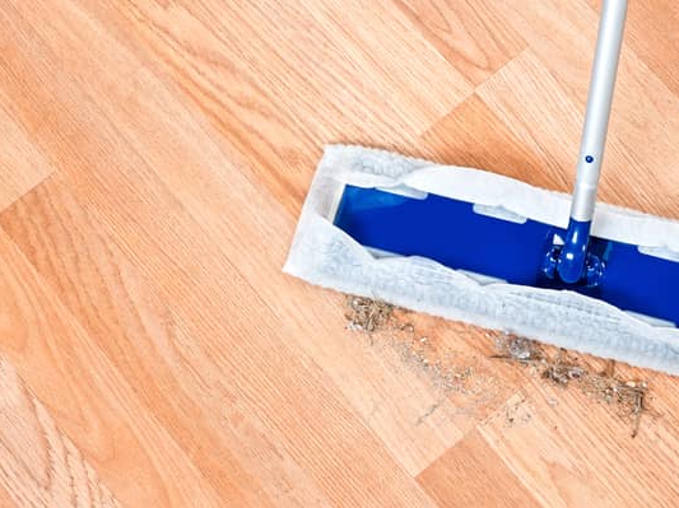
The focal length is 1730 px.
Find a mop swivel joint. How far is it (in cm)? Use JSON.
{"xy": [573, 259], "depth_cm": 138.1}
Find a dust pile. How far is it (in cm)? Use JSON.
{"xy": [576, 376], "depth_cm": 141.9}
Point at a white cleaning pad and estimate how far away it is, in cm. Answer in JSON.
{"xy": [575, 310], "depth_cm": 139.0}
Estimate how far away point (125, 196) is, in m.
1.469
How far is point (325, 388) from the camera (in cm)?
142.2
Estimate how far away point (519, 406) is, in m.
1.417
